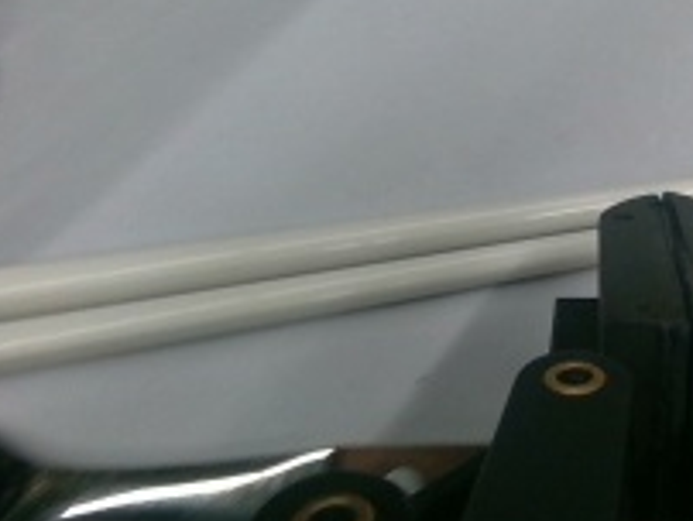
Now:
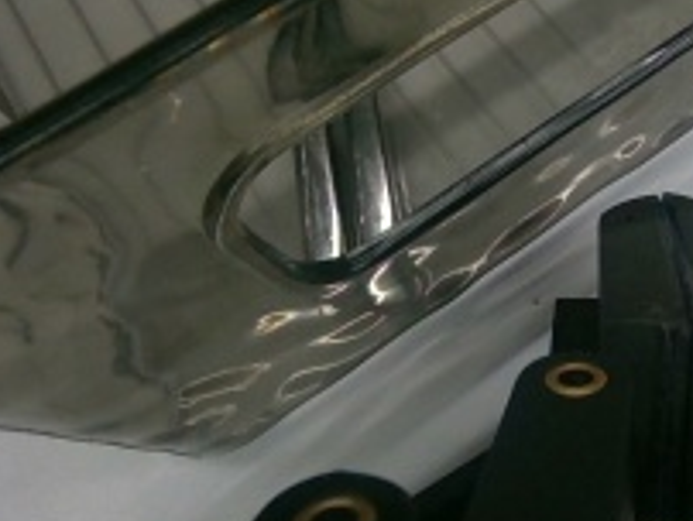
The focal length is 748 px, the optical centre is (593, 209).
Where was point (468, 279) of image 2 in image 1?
out of view
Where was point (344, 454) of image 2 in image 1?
out of view
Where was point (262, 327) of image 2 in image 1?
out of view
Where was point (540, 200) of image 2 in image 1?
out of view
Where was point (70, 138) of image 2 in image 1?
out of view
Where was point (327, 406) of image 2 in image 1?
out of view
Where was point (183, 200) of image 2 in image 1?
out of view
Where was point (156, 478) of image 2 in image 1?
out of view
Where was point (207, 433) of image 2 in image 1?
out of view
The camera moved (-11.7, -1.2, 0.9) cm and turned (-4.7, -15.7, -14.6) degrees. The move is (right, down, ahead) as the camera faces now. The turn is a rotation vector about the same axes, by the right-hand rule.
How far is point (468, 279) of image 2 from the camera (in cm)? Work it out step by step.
In image 1: out of view, so can't triangulate
Depth by eye: about 12.2 cm
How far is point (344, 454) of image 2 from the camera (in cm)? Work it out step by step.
In image 1: out of view, so can't triangulate
Depth by eye: about 11.9 cm
